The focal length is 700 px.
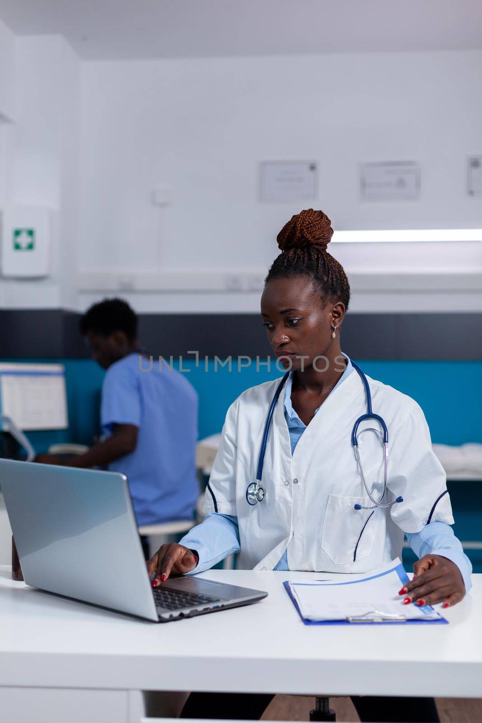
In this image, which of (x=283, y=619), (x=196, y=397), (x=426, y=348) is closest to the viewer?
(x=283, y=619)

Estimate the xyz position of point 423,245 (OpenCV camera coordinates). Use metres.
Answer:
(0.87, -0.55, 3.35)

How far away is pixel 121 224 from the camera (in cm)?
354

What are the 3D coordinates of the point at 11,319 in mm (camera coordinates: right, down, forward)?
(-1087, -198, 3342)

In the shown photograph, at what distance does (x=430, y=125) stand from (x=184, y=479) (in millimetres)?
2055

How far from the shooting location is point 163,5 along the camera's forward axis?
118 inches

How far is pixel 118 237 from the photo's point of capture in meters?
3.55

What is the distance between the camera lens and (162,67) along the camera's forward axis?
3545mm

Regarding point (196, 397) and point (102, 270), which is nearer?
point (196, 397)

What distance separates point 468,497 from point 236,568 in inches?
43.7

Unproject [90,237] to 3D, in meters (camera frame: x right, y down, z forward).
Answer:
(-0.76, -0.63, 3.57)

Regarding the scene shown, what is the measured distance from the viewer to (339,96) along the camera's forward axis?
11.2 ft

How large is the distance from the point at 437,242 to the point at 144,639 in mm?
2836

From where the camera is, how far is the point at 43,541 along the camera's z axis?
99cm

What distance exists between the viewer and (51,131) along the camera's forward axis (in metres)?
3.34

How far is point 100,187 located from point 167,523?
6.03 ft

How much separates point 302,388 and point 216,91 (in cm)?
251

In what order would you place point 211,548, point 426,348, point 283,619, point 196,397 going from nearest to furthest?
point 283,619 < point 211,548 < point 196,397 < point 426,348

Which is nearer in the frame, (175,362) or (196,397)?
(196,397)

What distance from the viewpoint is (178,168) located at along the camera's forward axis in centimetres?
351

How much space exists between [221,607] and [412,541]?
46 centimetres

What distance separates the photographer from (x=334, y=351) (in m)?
1.42

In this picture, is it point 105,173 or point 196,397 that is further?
point 105,173
